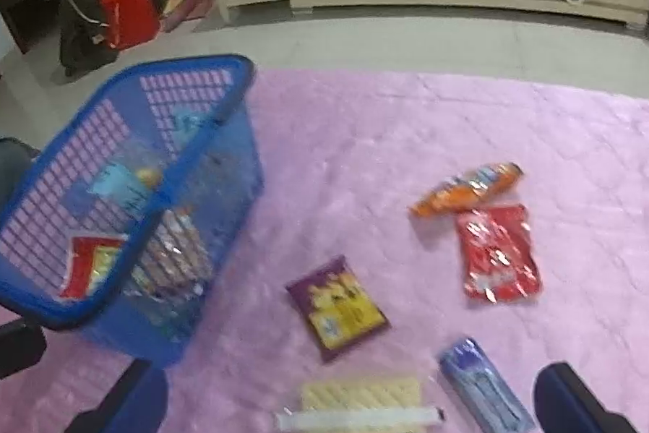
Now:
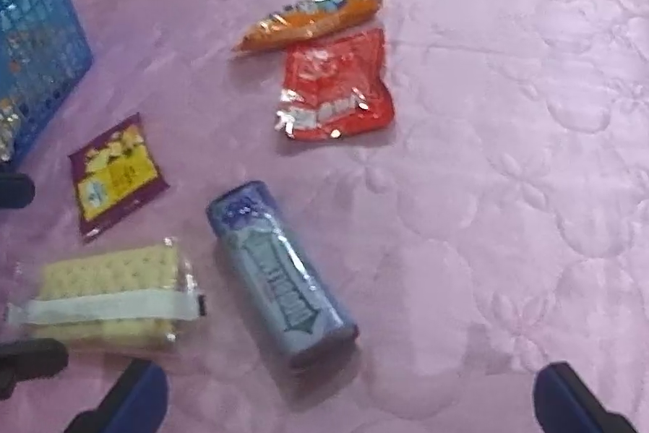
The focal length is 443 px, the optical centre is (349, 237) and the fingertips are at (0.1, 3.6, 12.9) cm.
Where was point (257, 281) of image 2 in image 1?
[484, 403]
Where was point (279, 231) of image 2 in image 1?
[491, 372]
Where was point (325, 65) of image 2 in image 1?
[488, 235]
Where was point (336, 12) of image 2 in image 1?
[491, 187]
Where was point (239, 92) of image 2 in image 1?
[424, 248]
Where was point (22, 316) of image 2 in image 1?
[291, 422]
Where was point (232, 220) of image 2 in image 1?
[460, 363]
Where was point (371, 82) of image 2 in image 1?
[522, 254]
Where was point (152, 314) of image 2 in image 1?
[413, 423]
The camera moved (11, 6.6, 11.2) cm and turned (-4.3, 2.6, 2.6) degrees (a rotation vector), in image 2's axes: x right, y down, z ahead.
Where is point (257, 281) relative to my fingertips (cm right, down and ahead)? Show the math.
Match in image 1: (484, 403)
Lens distortion: too large to triangulate
Depth by eye ~ 15.7 cm
Right of the camera = (x - centre x) * depth / focal length = (257 - 349) * 15.7 / 443 = -3.3 cm
Down from the camera = (y - centre y) * depth / focal length = (281 - 237) * 15.7 / 443 = 1.6 cm
From the fingertips = (right, down, depth) - fingertips = (-3.3, 1.6, 15.7) - (0.1, 3.6, 12.9) = (-3.4, -2.0, 2.8) cm
Would the fingertips close on that exact spot? no
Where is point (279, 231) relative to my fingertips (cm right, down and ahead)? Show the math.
Match in image 1: (491, 372)
Lens distortion: too large to triangulate
Depth by eye ~ 16.7 cm
Right of the camera = (x - centre x) * depth / focal length = (279 - 349) * 16.7 / 443 = -2.6 cm
Down from the camera = (y - centre y) * depth / focal length = (231 - 237) * 16.7 / 443 = -0.2 cm
From the fingertips = (right, down, depth) - fingertips = (-2.6, -0.2, 16.7) - (0.1, 3.6, 12.9) = (-2.7, -3.8, 3.8) cm
Would the fingertips close on that exact spot? no
